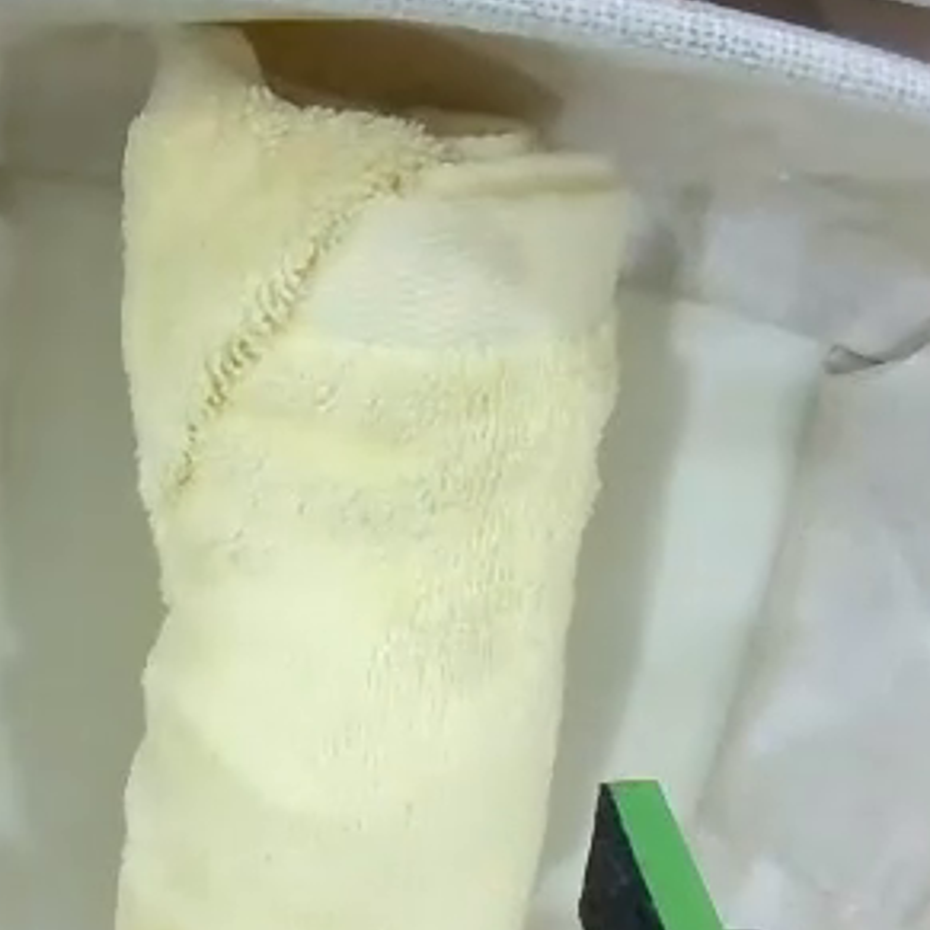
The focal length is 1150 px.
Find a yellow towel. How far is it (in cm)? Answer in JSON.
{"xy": [349, 615], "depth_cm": 15.8}
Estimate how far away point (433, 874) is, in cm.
18.1
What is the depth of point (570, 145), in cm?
16.4
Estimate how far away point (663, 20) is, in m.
0.105
